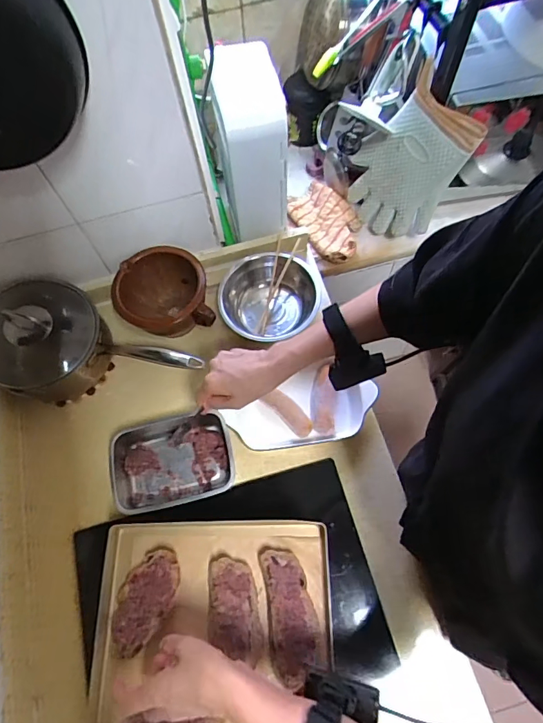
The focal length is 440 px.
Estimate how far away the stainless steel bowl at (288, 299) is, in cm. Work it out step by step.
Edges: (217, 299), (321, 300)
Actual span ≈ 18.8 cm
Apparent span = √((321 - 217)² + (300 - 299)²) = 104 px
Depth = focal length · actual span / apparent span = 440 · 18.8 / 104 = 79.5 cm
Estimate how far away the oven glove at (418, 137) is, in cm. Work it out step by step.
Edges: (430, 59), (376, 235)
Actual span ≈ 33.9 cm
Apparent span = √((430 - 376)² + (235 - 59)²) = 184 px
Depth = focal length · actual span / apparent span = 440 · 33.9 / 184 = 81.1 cm
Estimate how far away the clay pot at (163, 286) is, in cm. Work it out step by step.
Edges: (110, 291), (205, 291)
Actual span ≈ 16.6 cm
Apparent span = 205 - 110 = 95 px
Depth = focal length · actual span / apparent span = 440 · 16.6 / 95 = 76.9 cm
